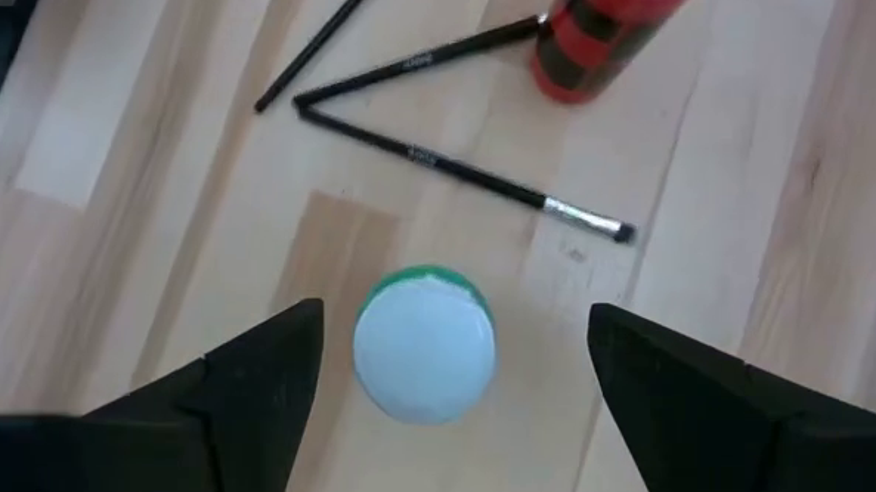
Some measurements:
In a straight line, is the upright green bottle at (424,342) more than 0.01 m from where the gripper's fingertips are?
Yes.

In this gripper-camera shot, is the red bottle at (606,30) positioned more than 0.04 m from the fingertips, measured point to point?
Yes.

